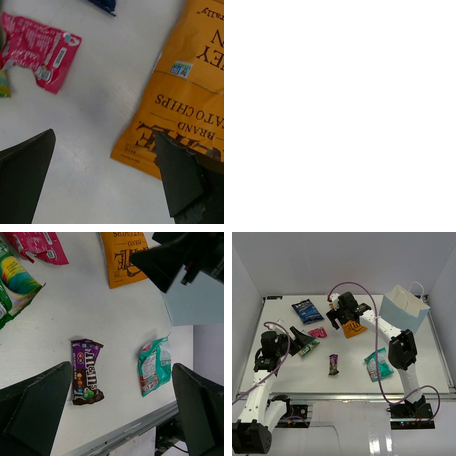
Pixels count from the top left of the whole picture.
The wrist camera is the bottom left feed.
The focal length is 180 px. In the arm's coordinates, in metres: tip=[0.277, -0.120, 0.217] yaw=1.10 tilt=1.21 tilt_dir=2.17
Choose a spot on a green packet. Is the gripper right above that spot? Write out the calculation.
Green packet: pixel (3, 283)
Spot straight below the gripper: (19, 362)
Gap right in the image: about -0.042 m
Gap up in the image: about 0.098 m
Image right, in the arm's axes = (cos(yaw), sin(yaw)) = (cos(1.10), sin(1.10)) = (0.454, 0.891)
Image up, in the arm's axes = (-sin(yaw), cos(yaw)) = (-0.891, 0.454)
Move = gap right * image right + gap up * image up = -0.042 * (0.454, 0.891) + 0.098 * (-0.891, 0.454) = (-0.106, 0.007) m
New position = tip + move = (0.277, -0.120) + (-0.106, 0.007) = (0.171, -0.113) m
Length of the move = sqrt((-0.106)^2 + 0.007^2) = 0.106 m
Lined up (within 0.02 m)? 0.106 >= 0.02, so no
